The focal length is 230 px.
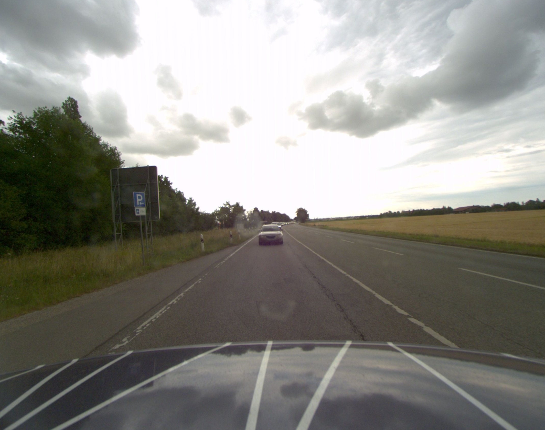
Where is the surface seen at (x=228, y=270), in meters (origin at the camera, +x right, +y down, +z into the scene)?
(-1.56, 2.01, 8.25)

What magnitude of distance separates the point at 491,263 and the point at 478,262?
0.36 m

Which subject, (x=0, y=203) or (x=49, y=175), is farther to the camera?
(x=49, y=175)

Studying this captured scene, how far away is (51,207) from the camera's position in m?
14.2

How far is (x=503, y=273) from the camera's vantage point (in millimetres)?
6743

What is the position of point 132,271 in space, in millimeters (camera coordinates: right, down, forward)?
(-5298, 2142, 8724)

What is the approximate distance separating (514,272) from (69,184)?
22.1 meters

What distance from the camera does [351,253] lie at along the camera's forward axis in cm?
1176

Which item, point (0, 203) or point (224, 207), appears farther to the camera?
point (224, 207)

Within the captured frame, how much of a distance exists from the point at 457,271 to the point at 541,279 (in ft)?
5.56

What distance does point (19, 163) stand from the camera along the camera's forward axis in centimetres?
1414

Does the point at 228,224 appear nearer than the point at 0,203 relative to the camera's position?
No

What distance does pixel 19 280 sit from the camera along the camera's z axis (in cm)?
737

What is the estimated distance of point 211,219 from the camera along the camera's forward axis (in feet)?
149

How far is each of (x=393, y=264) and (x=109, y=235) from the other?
21.1 meters

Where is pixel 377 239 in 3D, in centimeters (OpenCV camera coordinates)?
(854, 205, 1887)

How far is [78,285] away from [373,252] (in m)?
12.0

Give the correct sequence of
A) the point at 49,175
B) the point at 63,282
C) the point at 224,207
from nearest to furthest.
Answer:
the point at 63,282 < the point at 49,175 < the point at 224,207

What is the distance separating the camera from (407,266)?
8.11 meters

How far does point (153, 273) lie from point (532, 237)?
2261 cm

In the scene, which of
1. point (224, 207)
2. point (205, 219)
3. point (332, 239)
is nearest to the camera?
point (332, 239)

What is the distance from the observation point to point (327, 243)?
56.9 ft

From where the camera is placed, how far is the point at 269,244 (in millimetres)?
17426
